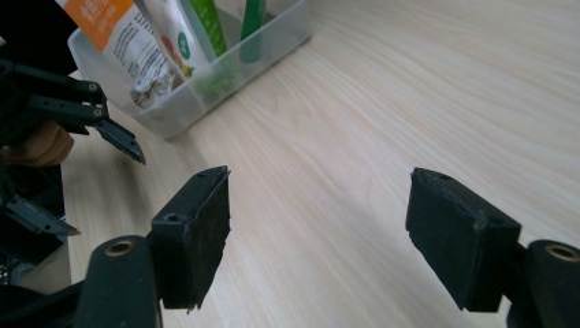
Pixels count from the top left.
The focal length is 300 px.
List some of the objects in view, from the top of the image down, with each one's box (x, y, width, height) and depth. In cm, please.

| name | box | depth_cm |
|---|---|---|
| clear plastic bin | [68, 0, 243, 138] | 31.3 |
| orange and white packet | [56, 0, 126, 108] | 27.7 |
| green packet | [179, 0, 48, 63] | 28.3 |

